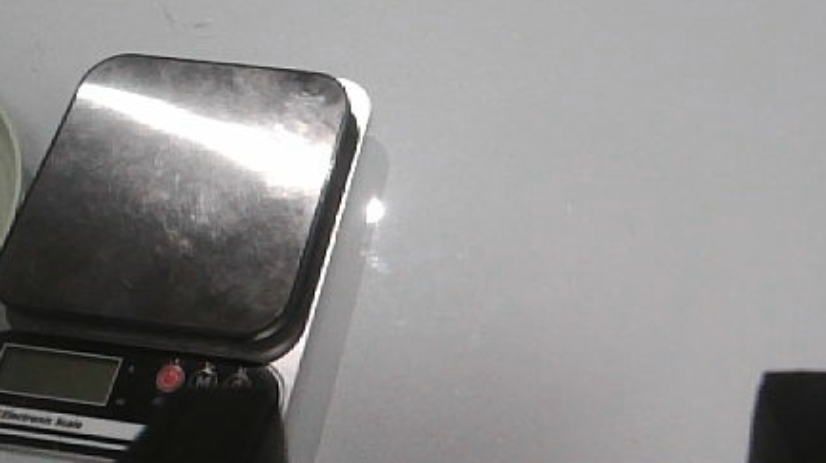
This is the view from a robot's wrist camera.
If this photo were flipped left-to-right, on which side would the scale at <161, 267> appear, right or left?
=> right
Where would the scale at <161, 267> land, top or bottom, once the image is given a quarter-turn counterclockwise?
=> bottom
